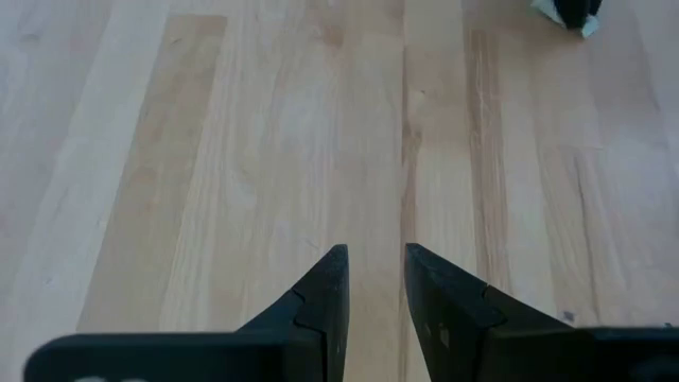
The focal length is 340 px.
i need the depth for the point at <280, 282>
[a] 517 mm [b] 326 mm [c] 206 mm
c
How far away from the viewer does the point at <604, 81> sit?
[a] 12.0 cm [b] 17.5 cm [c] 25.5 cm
c
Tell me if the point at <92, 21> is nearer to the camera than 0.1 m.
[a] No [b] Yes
a
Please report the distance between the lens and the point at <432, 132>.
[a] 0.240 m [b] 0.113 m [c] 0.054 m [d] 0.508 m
a
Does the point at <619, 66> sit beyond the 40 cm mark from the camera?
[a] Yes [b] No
b
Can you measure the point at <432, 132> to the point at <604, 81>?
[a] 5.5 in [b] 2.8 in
a
